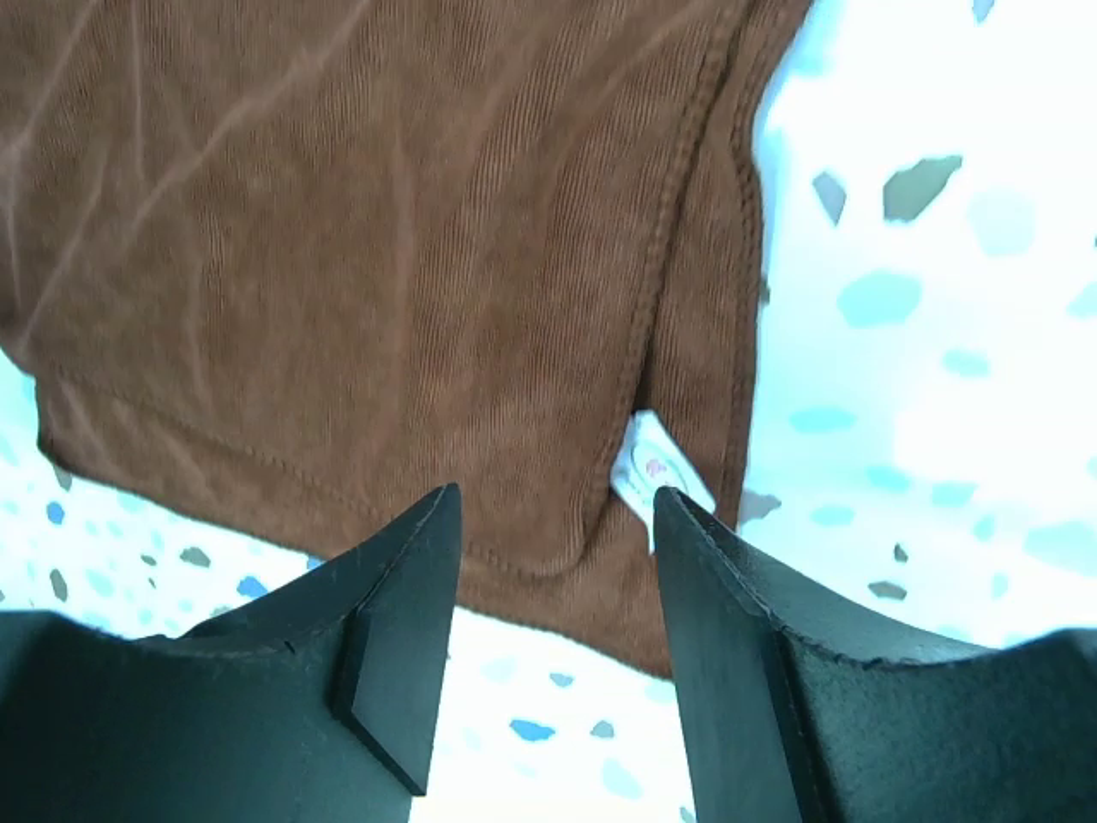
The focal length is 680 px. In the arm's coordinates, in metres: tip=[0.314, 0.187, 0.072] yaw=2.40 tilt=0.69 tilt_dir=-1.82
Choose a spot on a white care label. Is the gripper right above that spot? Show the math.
White care label: pixel (648, 463)
Going straight down, the gripper lands at: (624, 434)
Offset right in the image ~ 0.007 m
Offset up in the image ~ -0.008 m
Image right, in the arm's axes = (cos(yaw), sin(yaw)) = (cos(2.40), sin(2.40)) = (-0.737, 0.675)
Image up, in the arm's axes = (-sin(yaw), cos(yaw)) = (-0.675, -0.737)
Move = offset right * image right + offset up * image up = 0.007 * (-0.737, 0.675) + (-0.008) * (-0.675, -0.737) = (0.000, 0.011) m
Goal = tip + move = (0.314, 0.187) + (0.000, 0.011) = (0.314, 0.198) m
Length of the move = sqrt(0.000**2 + 0.011**2) = 0.011 m
Lined up (within 0.02 m)? 0.011 < 0.02, so yes
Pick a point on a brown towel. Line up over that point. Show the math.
Brown towel: pixel (345, 256)
Going straight down, the gripper lands at: (624, 434)
Offset right in the image ~ -0.093 m
Offset up in the image ~ 0.050 m
Image right, in the arm's axes = (cos(yaw), sin(yaw)) = (cos(2.40), sin(2.40)) = (-0.737, 0.675)
Image up, in the arm's axes = (-sin(yaw), cos(yaw)) = (-0.675, -0.737)
Move = offset right * image right + offset up * image up = -0.093 * (-0.737, 0.675) + 0.050 * (-0.675, -0.737) = (0.035, -0.100) m
Goal = tip + move = (0.314, 0.187) + (0.035, -0.100) = (0.349, 0.087) m
Length of the move = sqrt(0.035**2 + (-0.100)**2) = 0.106 m
Lined up to begin with (within 0.02 m)? 0.106 >= 0.02, so no
